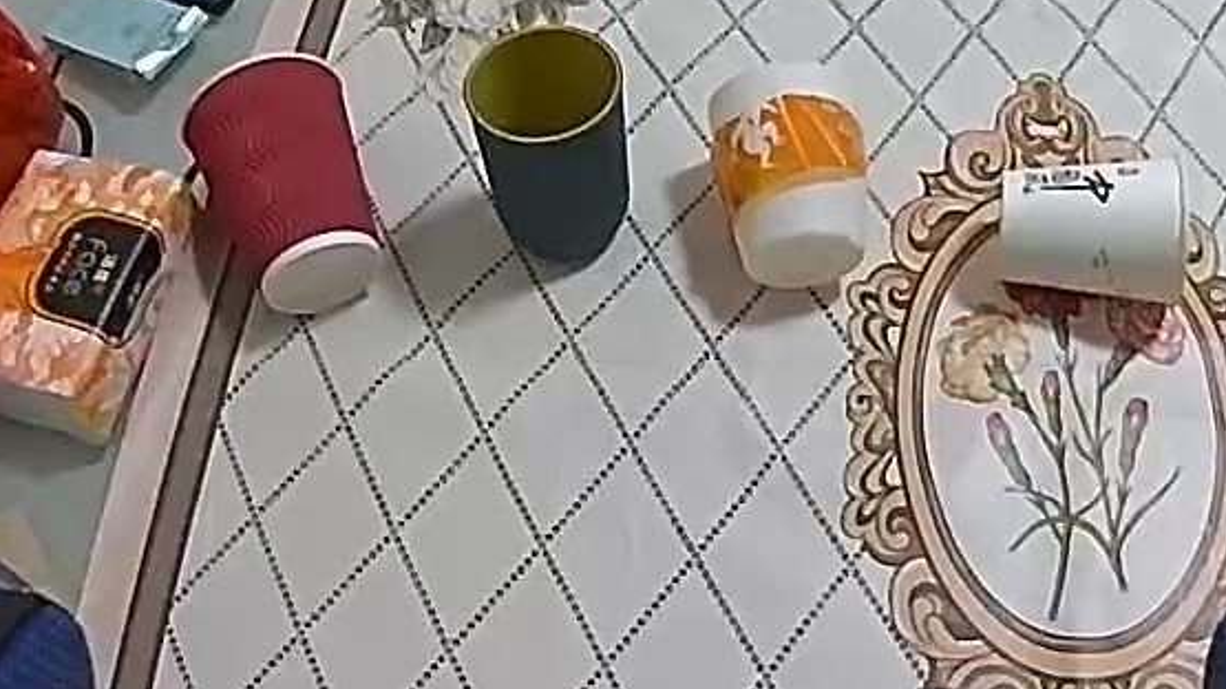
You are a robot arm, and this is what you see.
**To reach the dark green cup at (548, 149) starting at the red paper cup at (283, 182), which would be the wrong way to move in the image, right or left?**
Left.

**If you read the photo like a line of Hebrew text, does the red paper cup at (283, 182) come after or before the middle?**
After.

